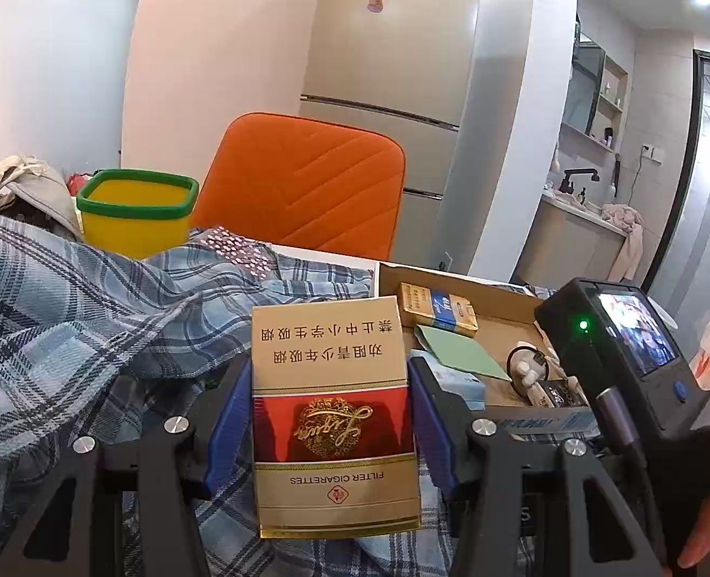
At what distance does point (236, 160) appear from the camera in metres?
0.53

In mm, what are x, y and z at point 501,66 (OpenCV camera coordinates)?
(649, -922, 1066)

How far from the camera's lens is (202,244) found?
0.33 m

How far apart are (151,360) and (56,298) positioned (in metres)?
0.06

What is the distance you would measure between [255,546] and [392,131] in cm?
105.0

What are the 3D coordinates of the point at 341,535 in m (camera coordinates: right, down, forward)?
(-0.003, 0.086, 0.091)

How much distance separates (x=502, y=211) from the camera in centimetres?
121.6

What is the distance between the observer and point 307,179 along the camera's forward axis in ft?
1.68

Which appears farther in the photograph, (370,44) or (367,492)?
(370,44)

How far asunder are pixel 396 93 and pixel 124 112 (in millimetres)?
1328

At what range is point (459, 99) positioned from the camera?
0.91m

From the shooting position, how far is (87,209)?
0.25 metres

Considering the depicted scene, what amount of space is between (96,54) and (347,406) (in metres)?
3.41

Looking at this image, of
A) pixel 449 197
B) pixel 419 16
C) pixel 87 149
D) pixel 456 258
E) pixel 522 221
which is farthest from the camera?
pixel 87 149

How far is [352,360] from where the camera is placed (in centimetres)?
11.6

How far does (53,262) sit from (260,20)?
60.90 inches

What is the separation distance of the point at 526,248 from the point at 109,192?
1.60 meters

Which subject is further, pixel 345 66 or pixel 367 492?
pixel 345 66

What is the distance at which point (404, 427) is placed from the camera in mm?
108

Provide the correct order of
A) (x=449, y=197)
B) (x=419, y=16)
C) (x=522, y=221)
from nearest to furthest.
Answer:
1. (x=419, y=16)
2. (x=522, y=221)
3. (x=449, y=197)

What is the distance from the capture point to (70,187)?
1819 millimetres

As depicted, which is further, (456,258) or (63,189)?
(456,258)

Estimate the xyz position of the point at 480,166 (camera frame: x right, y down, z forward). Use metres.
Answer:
(0.552, -0.515, 1.283)
